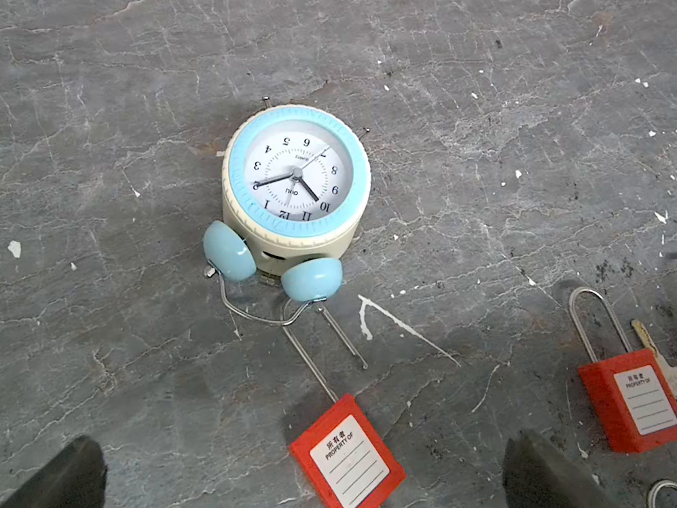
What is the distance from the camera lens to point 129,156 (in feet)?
0.92

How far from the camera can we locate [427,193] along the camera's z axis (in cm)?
31.9

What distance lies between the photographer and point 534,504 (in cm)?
9.1

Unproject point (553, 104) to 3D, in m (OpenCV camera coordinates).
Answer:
(0.173, -0.115, 0.375)

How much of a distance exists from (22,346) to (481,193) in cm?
29.5

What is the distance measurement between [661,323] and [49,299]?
1.243ft

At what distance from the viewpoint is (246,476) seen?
23.8 cm

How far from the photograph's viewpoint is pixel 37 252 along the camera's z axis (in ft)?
0.81

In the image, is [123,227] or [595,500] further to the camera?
[123,227]

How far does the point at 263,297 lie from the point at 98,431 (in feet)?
0.34

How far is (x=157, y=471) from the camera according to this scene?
22.9 cm

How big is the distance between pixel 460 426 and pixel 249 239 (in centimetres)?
15.3

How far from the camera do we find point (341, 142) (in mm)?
252

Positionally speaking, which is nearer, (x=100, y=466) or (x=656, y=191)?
(x=100, y=466)

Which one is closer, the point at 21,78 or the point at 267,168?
the point at 267,168

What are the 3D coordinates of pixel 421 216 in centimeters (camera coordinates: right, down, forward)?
(5.4, -2.5, 31.1)

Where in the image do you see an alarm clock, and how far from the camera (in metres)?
(295, 180), 0.243 metres

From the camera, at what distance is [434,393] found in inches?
10.76
